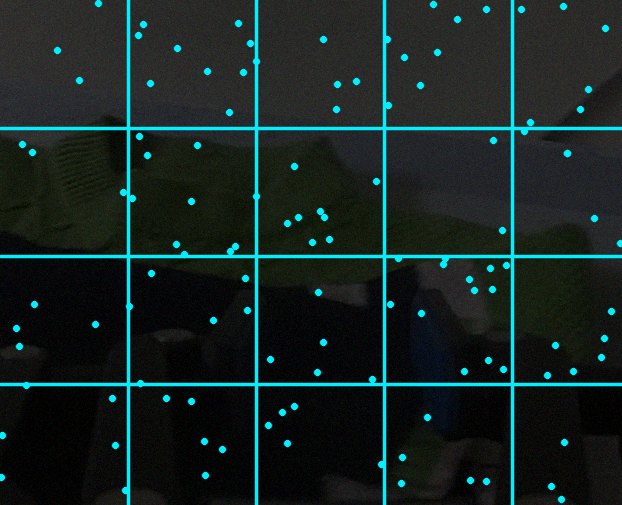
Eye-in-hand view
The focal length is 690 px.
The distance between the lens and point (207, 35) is 405 millimetres.
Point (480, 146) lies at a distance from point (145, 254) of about 195 millimetres.
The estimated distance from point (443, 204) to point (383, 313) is 105 millimetres.
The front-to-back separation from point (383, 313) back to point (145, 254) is 41 millimetres.
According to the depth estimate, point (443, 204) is 322 millimetres from the camera.
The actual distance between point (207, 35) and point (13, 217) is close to 175 millimetres.
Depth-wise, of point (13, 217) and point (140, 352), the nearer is point (140, 352).
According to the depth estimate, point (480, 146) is 370 millimetres from the camera.
